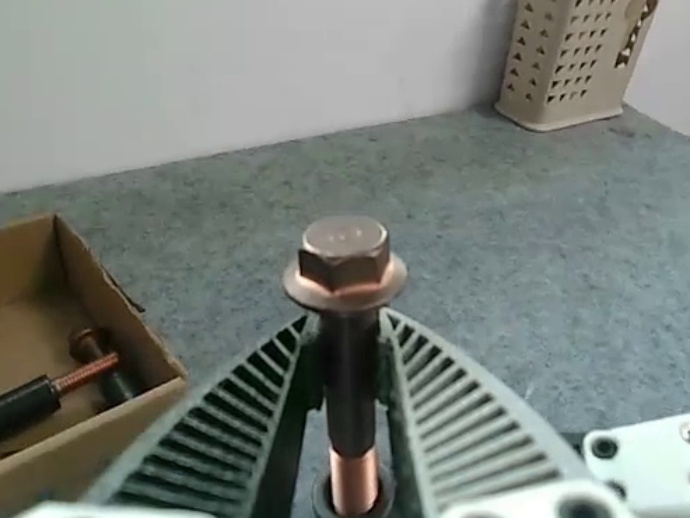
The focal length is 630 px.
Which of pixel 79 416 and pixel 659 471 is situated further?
pixel 79 416

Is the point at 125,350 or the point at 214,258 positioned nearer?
the point at 125,350

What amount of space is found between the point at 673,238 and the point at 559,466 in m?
0.480

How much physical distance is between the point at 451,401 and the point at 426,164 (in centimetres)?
47.1

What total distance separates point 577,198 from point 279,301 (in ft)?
0.966

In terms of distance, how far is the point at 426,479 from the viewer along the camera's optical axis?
8.5 centimetres

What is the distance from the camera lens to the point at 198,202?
462 millimetres

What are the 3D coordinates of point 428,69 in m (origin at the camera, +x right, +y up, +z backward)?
(0.083, 0.187, -0.613)

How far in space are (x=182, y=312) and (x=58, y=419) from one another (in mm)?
89

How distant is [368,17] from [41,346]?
0.373 metres

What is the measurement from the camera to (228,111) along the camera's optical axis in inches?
20.27

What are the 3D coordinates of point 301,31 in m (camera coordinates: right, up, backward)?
(-0.036, 0.187, -0.513)

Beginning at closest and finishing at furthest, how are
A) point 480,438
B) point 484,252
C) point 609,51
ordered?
point 480,438 → point 484,252 → point 609,51

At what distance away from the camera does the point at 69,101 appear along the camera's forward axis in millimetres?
441

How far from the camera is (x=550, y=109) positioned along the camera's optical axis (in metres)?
0.649

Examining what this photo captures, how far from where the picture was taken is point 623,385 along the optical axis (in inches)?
14.15

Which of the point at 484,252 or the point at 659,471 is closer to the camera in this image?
the point at 659,471

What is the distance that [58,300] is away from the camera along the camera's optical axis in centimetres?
36.2

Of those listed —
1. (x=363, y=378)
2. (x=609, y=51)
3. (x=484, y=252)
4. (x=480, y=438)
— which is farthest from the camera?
(x=609, y=51)

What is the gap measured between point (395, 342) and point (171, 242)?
33.0 cm

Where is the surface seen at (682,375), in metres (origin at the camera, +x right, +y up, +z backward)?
(0.200, -0.069, -0.371)

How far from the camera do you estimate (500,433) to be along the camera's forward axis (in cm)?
9.2

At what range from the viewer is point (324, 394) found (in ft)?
0.414
